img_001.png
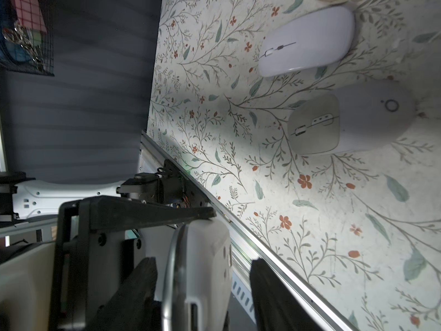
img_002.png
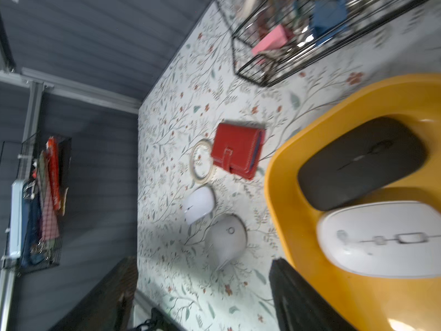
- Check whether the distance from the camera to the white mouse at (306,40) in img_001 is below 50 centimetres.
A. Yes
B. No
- A
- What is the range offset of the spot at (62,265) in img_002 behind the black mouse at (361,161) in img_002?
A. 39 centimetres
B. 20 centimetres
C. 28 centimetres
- A
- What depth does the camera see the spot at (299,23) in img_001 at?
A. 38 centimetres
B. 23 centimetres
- B
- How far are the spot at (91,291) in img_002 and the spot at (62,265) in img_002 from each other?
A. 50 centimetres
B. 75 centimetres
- B
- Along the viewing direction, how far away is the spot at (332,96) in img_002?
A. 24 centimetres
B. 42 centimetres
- A
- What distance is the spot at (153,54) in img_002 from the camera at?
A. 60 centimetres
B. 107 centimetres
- A
